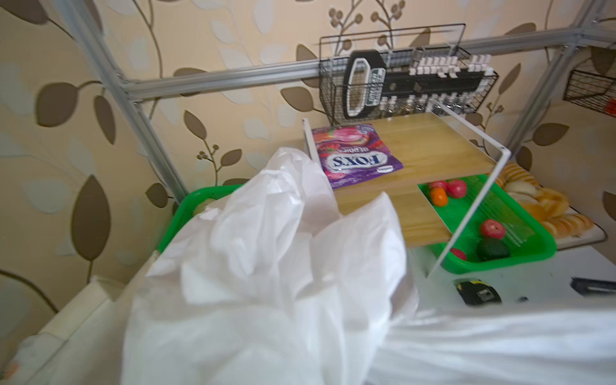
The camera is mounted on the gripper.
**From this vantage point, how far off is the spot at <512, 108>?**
72.5 cm.

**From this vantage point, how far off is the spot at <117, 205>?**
47.8 cm.

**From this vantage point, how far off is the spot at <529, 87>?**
68.6 cm.

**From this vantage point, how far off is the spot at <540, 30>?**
58.0 cm.

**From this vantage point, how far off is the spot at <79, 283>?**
37.1 cm.

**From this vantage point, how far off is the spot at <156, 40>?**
47.9 cm.

